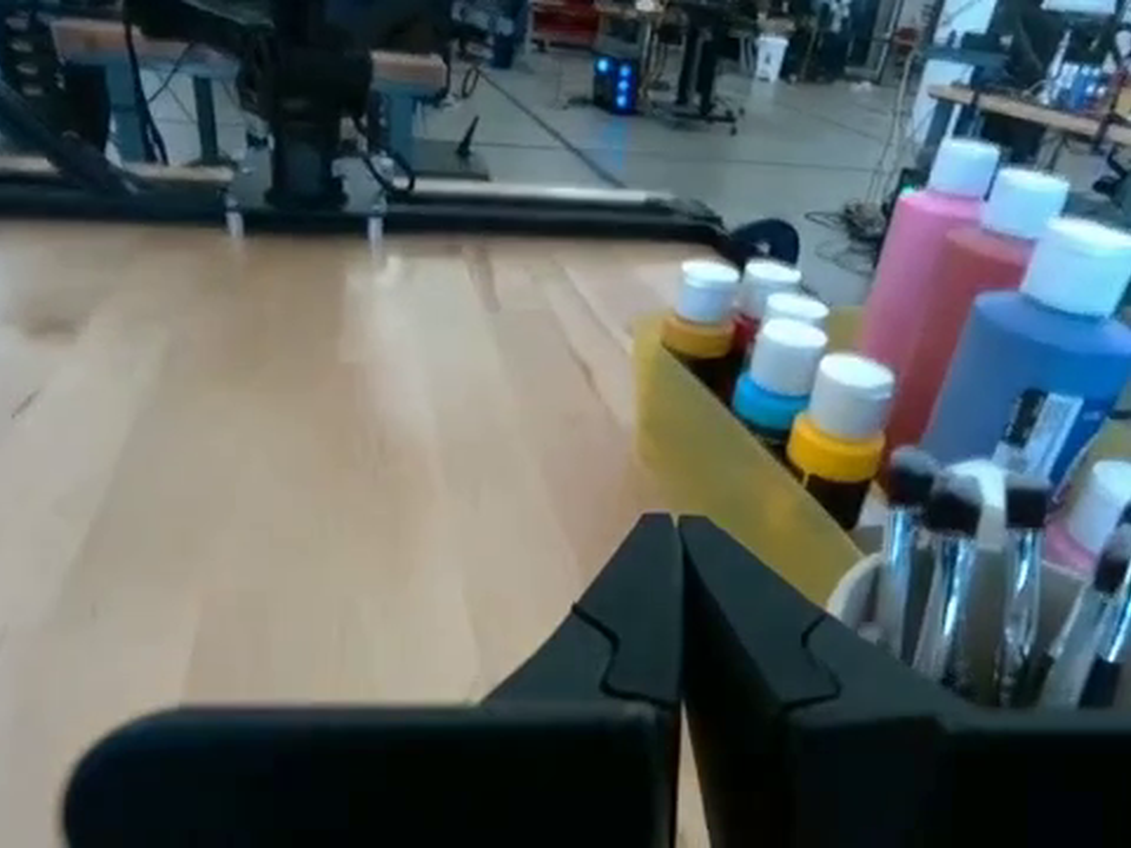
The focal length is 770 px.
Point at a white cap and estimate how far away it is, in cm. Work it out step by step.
Position in the image: (1087, 257)
Edge pixels: (1067, 312), (1097, 223)
Size in pixels = √((1097 − 1067)² + (312 − 223)²) = 94 px
Physical size ≈ 2.8 cm
Distance from the camera = focal length × physical size ÷ size in pixels = 770 × 2.8 ÷ 94 = 22.9 cm
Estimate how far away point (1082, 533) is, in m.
0.22
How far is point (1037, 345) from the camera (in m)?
0.22
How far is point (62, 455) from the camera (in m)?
0.34
